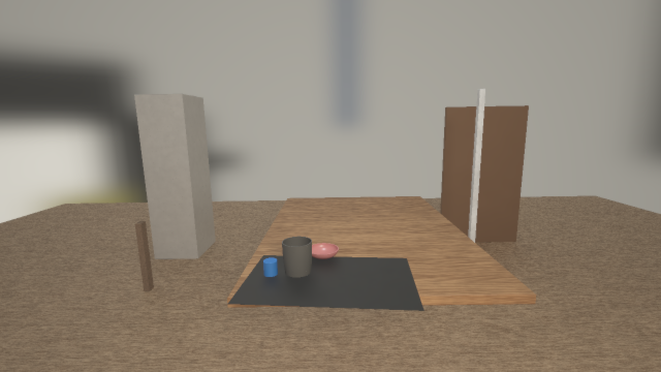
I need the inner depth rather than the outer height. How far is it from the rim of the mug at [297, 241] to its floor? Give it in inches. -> 4 inches
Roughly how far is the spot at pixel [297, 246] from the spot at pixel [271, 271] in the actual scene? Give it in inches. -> 5 inches
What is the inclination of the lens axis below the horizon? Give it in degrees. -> 11 deg
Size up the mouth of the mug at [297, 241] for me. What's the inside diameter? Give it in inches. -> 3 inches
